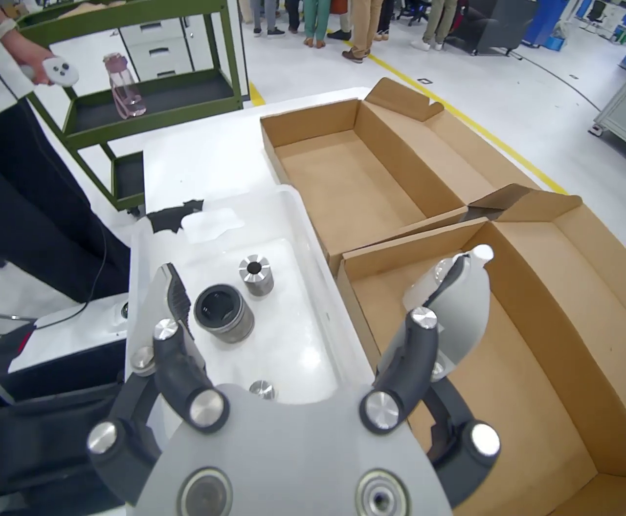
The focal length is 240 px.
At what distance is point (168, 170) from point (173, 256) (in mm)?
226

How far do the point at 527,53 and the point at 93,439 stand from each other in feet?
16.220

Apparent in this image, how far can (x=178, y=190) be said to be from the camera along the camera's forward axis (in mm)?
432

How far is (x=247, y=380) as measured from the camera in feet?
0.879

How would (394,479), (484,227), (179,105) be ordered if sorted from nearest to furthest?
(394,479), (484,227), (179,105)

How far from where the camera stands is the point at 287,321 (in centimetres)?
30.2

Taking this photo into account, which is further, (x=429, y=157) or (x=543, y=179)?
(x=543, y=179)

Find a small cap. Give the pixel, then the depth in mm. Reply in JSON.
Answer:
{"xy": [262, 388], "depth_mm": 250}

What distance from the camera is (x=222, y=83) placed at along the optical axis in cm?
106.6

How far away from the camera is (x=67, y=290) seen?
695 millimetres

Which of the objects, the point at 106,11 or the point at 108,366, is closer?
the point at 108,366

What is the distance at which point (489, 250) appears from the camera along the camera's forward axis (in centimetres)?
18.7

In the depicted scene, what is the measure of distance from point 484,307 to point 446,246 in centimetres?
28.1

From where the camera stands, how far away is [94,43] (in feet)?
8.990

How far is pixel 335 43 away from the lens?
8.918 feet

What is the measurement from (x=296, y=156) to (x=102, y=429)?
47.2cm

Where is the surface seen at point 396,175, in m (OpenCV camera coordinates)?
(0.172, -0.137, 0.422)

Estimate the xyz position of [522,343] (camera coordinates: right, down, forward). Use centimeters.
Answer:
(28.0, 11.8, 27.5)
